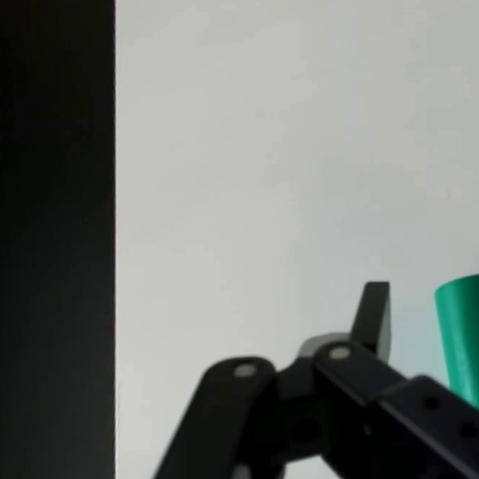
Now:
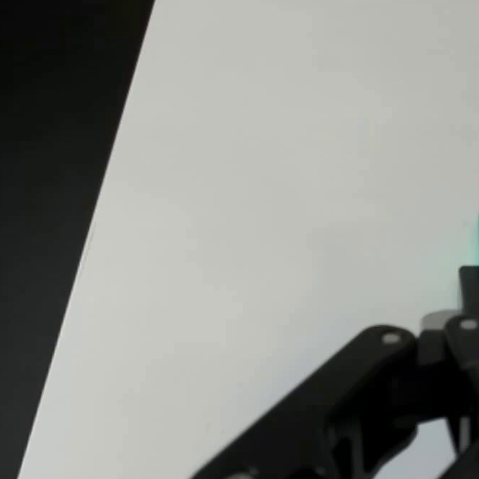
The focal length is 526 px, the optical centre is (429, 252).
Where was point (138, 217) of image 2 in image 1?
[153, 365]
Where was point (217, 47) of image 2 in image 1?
[179, 188]
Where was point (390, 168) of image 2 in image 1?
[353, 262]
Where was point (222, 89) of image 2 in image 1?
[193, 227]
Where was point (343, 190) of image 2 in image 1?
[317, 294]
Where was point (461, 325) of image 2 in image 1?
on the gripper
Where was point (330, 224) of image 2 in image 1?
[313, 329]
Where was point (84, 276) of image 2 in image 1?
[123, 430]
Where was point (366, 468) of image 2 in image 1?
on the gripper
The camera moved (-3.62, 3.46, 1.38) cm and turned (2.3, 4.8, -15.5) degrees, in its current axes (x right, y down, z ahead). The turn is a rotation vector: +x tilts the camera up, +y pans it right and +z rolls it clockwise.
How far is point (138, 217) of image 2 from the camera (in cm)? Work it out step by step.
Same point in image 1: (153, 365)
Lens distortion: small
Corrected for the turn = (153, 365) rotated by (-2.3, -4.8, 15.5) degrees = (68, 305)
Shift in y = 305 − 217 = 88 px
Pixels from centre = 305 − 252 = 53 px
Depth = (focal length × move down − pixels from centre × move ahead) ÷ shift = (526 × 3.46 − 53 × 1.38) ÷ 88 = (1819.96 − 73.14) ÷ 88 = 1746.82 ÷ 88 = 19.9 cm
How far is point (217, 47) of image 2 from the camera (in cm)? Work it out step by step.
Same point in image 1: (179, 188)
Lens distortion: small
Corrected for the turn = (179, 188) rotated by (-2.3, -4.8, 15.5) degrees = (150, 134)
Shift in y = 134 − 47 = 87 px
Pixels from centre = 134 − 252 = -118 px
Depth = (focal length × move down − pixels from centre × move ahead) ÷ shift = (526 × 3.46 − (-118) × 1.38) ÷ 87 = (1819.96 − (-162.84)) ÷ 87 = 1982.8 ÷ 87 = 22.8 cm
